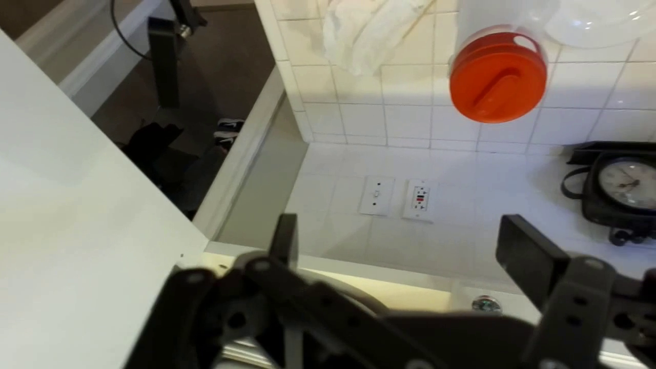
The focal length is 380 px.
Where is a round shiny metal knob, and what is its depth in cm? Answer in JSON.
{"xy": [484, 304], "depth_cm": 41.6}
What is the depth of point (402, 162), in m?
0.988
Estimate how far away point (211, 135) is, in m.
2.564
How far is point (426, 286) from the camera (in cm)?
43.8
